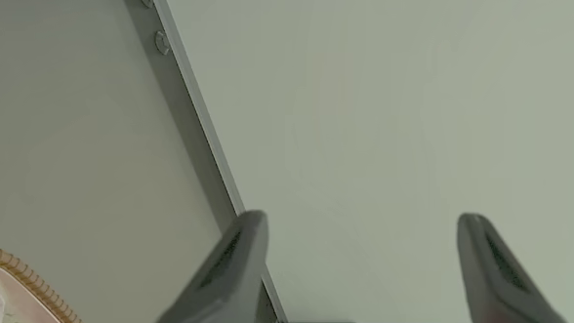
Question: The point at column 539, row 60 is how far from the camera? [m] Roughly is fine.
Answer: Approx. 0.58 meters

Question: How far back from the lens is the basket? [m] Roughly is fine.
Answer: Approx. 0.38 meters

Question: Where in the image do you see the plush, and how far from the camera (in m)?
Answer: I don't see any plush in this image.

